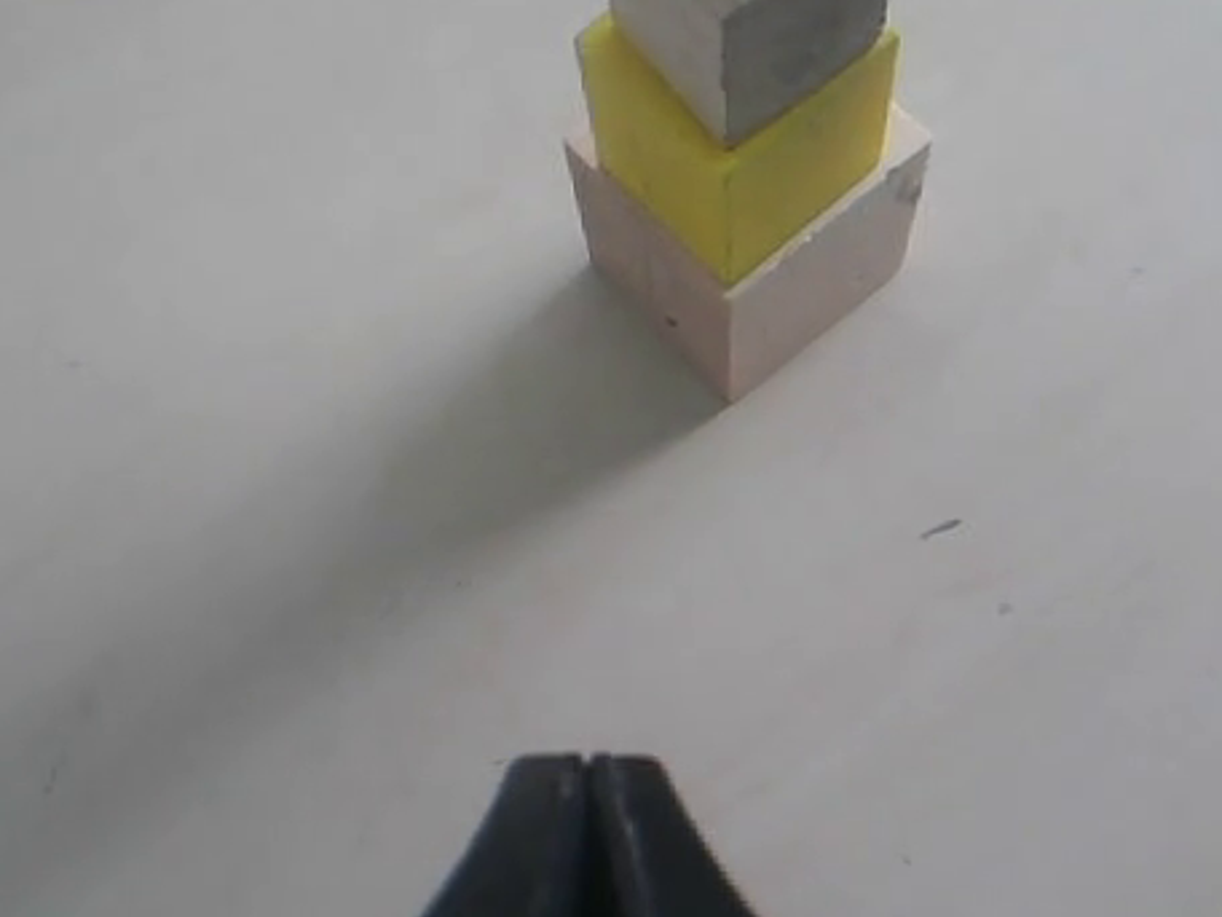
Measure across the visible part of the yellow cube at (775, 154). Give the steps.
Real span ~ 8.1 cm
Opposite edges: (596, 146), (877, 160)
Apparent span = sqrt((877 - 596)**2 + (160 - 146)**2) = 281 px
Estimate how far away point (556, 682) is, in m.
0.432
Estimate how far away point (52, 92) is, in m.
0.529
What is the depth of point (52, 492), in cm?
47.4
